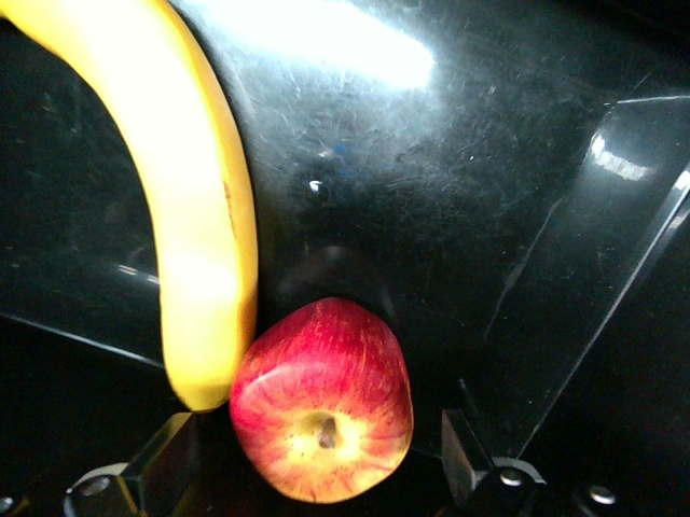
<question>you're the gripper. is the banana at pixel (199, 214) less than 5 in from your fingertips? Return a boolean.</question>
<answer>true</answer>
